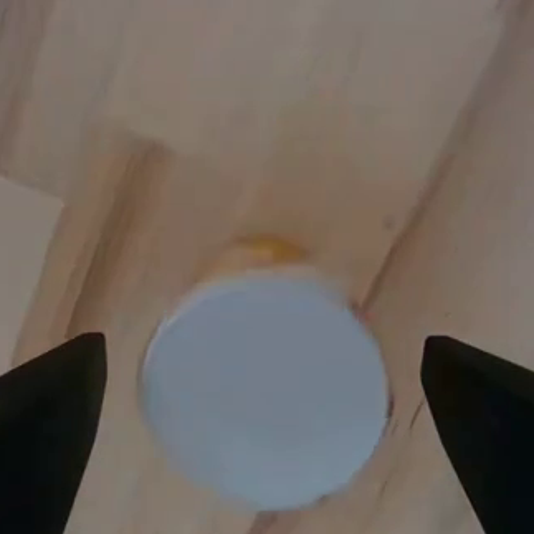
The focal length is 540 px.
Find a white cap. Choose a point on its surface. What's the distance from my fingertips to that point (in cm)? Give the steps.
Where the fingertips would meet: at (273, 363), depth ≈ 11.0 cm
White cap: at (265, 387), depth ≈ 9.5 cm
Forward = object depth - fingertip depth = 9.5 - 11.0 = -1.5 cm
Right of the fingertips ≈ -0.3 cm
Down from the fingertips ≈ 0.2 cm
Total distance = √(forward² + right² + down²) = √((-1.5)² + (-0.3)² + 0.2²) = 1.5 cm
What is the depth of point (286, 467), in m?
0.098
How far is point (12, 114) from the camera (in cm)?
15.1
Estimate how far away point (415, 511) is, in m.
0.177
